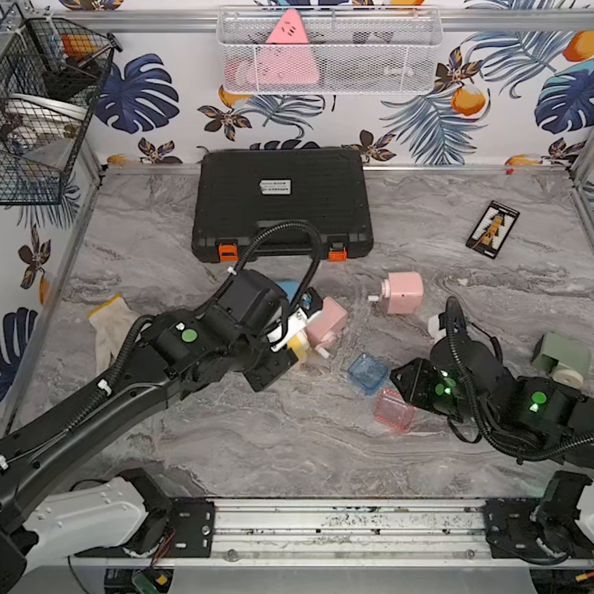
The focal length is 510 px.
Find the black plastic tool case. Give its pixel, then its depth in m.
(315, 199), 1.078 m
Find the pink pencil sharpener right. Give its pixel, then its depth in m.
(403, 293), 0.938 m
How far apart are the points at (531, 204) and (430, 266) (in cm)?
31.3
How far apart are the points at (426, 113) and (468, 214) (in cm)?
24.8
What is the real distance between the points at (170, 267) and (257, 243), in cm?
53.6
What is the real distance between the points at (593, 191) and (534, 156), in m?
0.16
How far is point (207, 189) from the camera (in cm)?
110.6
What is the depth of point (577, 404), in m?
0.56
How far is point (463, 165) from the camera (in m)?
1.29
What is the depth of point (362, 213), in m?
1.08
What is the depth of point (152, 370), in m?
0.50
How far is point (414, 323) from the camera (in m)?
0.98
